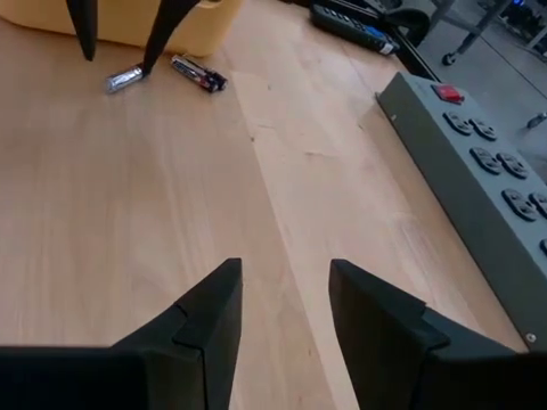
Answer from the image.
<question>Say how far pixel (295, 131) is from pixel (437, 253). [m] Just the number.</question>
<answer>0.151</answer>
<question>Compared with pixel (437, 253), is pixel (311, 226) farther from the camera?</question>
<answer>no</answer>
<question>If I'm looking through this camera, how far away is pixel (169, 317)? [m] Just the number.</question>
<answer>0.067</answer>
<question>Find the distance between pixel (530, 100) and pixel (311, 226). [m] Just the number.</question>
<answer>4.512</answer>
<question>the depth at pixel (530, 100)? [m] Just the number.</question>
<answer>3.829</answer>
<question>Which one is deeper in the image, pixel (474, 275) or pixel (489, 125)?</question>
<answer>pixel (489, 125)</answer>
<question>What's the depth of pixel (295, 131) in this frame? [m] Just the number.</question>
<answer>0.320</answer>
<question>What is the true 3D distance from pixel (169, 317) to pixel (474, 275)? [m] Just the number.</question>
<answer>0.297</answer>
